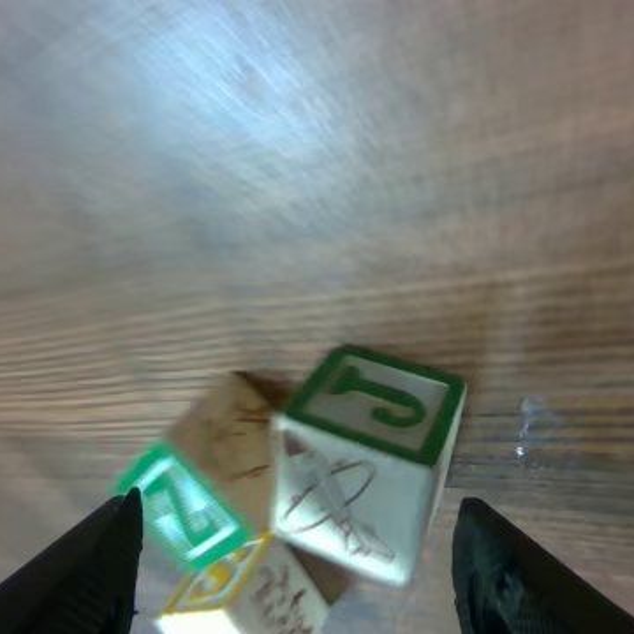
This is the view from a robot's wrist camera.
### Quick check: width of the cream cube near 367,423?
About 32 mm

